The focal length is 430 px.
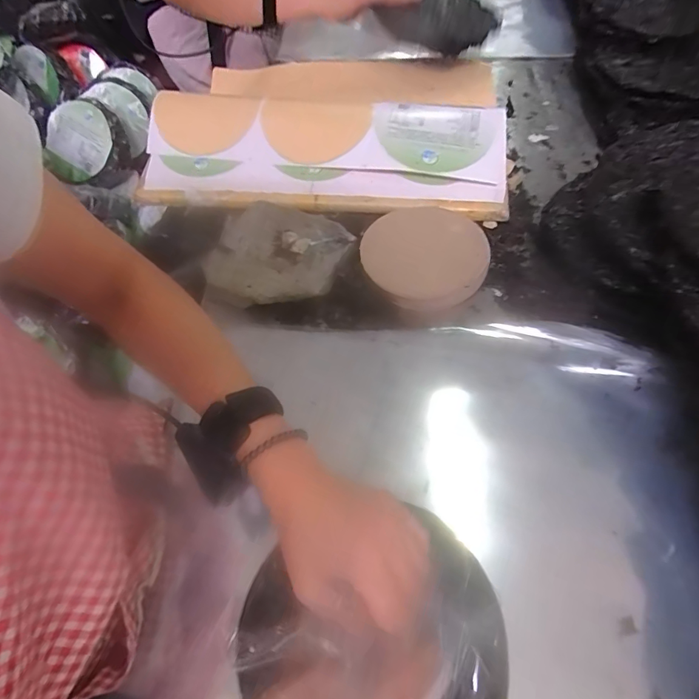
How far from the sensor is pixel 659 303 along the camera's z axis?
43.2cm

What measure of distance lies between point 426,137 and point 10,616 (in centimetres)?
60.2

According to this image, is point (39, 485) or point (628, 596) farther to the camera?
point (628, 596)

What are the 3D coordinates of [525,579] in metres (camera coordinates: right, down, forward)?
(0.143, 0.187, 0.353)

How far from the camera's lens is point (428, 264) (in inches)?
19.89

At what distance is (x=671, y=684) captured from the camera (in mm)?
314

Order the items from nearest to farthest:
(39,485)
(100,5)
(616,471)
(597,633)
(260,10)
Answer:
(39,485), (597,633), (616,471), (260,10), (100,5)

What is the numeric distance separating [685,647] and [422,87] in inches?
29.23

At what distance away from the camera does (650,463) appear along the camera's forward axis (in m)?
0.407

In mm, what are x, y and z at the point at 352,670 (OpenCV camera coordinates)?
(2, 187, 253)

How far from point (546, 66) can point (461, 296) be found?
1.768 ft

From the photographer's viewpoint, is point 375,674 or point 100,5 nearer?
point 375,674

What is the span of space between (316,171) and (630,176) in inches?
14.28

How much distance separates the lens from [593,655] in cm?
32.6

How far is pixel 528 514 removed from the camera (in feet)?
1.254

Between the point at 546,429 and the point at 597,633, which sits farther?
the point at 546,429

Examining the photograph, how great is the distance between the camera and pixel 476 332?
474 mm

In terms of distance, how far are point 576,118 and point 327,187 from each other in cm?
41.6

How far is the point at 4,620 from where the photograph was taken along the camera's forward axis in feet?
0.646

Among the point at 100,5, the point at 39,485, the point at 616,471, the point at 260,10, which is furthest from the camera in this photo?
the point at 100,5

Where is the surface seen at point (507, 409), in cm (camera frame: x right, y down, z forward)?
(15.8, 6.0, 43.5)

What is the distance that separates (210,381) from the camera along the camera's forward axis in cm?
33.2

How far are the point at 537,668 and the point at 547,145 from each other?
64.0 centimetres
